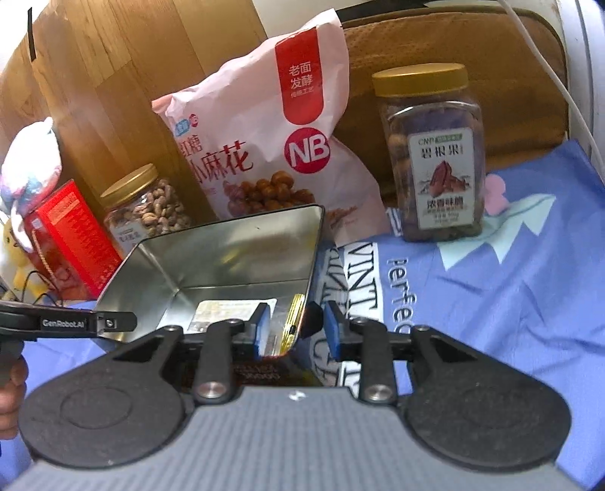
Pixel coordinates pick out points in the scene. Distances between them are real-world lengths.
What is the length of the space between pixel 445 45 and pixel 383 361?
307mm

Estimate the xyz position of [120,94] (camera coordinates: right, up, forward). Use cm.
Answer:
(-25.1, 21.0, 29.8)

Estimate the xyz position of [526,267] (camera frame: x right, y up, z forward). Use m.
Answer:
(0.178, -0.020, 0.163)

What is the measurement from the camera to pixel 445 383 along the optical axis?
0.178 feet

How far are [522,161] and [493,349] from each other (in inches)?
10.81

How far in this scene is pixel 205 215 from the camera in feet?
1.290

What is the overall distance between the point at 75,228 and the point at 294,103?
0.407 metres

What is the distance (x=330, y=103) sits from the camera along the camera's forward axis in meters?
0.227

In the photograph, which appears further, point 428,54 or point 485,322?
point 428,54

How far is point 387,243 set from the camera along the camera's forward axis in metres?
0.270

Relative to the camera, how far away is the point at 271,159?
255 millimetres

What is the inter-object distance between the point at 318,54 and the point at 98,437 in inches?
11.01

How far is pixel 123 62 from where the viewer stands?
10.47 inches

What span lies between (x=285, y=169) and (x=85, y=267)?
1.268 ft

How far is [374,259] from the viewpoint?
0.857 ft

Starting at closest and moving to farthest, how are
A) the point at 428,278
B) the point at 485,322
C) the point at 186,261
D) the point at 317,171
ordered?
the point at 485,322, the point at 428,278, the point at 317,171, the point at 186,261

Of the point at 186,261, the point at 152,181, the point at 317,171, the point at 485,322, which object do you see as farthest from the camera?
the point at 152,181

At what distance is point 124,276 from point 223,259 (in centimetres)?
11.2

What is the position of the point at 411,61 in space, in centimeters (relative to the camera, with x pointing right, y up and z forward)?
(11.7, 18.5, 22.6)

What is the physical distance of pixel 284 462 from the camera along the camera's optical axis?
1.46 inches

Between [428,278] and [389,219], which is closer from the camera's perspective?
[428,278]

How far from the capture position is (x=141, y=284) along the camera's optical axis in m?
0.270

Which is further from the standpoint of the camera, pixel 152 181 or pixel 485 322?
pixel 152 181
